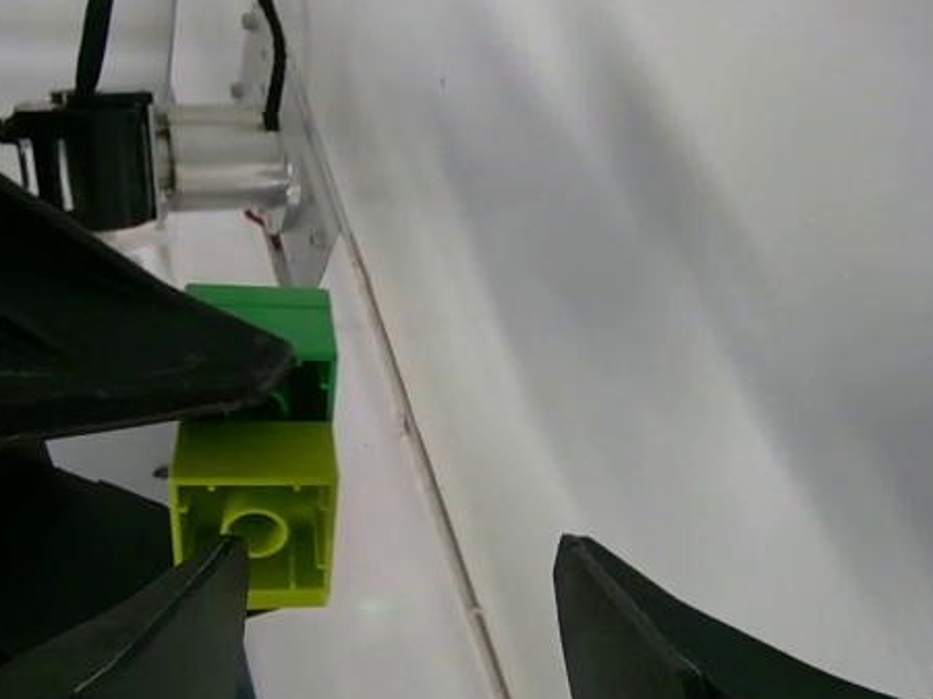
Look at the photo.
How far must I push the gripper forward so the fingertips line up with the green lego at <256, 480>?

0.012 m.

Estimate how far the green lego at <256, 480> sits to the left or right of the gripper tips.
[1] right: 0.027 m
[2] left: 0.027 m

[2]

